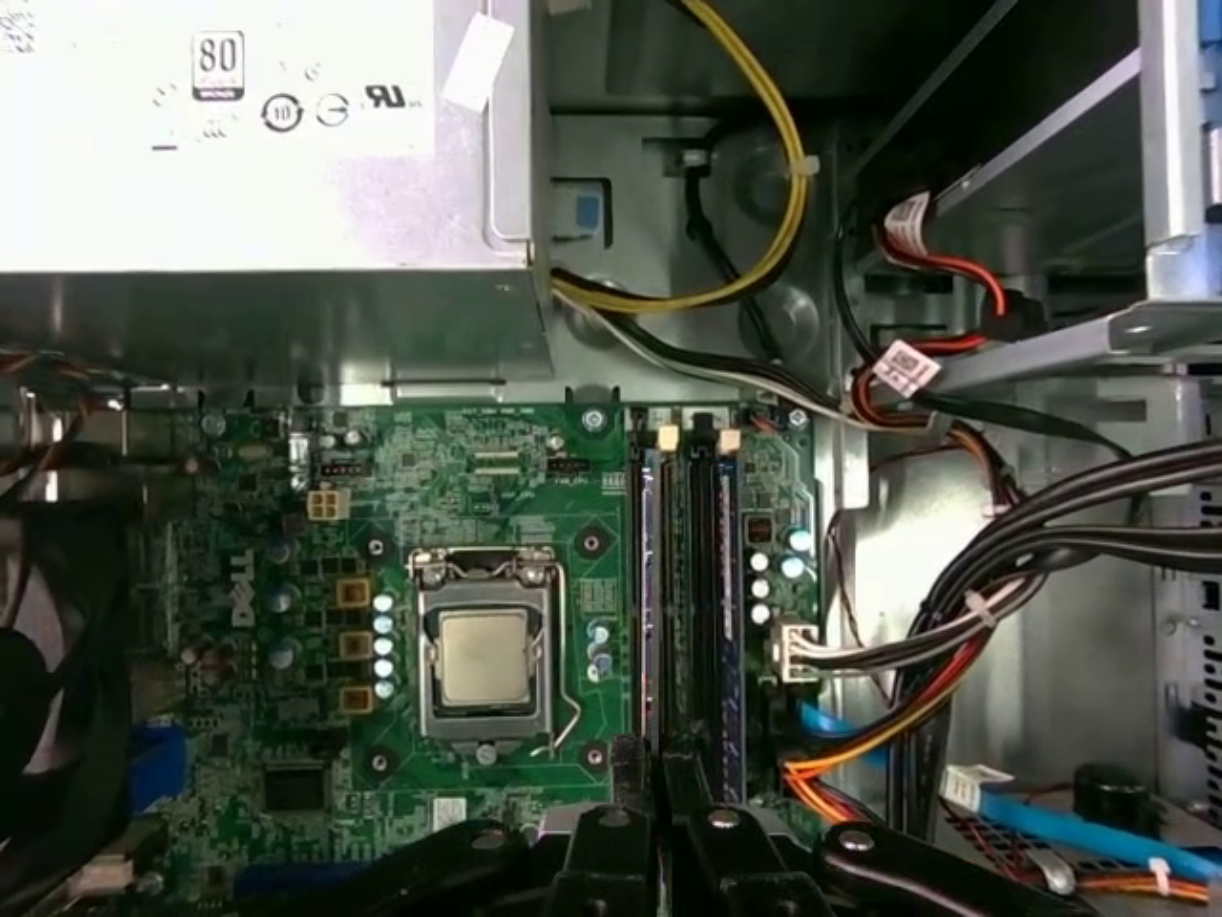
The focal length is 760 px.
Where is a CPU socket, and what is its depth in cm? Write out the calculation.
Position in the image: (489, 602)
Edges: (486, 549), (486, 742)
Apparent size = 742 − 549 = 193 px
True size ≈ 6.6 cm
Distance from the camera = focal length × true size / apparent size = 760 × 6.6 / 193 = 26.0 cm
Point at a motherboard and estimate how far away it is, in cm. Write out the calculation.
Position in the image: (426, 602)
Edges: (176, 659), (766, 649)
Apparent size = √((766 − 176)² + (659 − 649)²) = 590 px
True size ≈ 20.4 cm
Distance from the camera = focal length × true size / apparent size = 760 × 20.4 / 590 = 26.3 cm
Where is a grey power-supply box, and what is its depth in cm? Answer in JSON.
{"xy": [264, 191], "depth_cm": 12.4}
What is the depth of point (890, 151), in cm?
25.0
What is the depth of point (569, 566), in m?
0.27
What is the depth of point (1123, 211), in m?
0.21
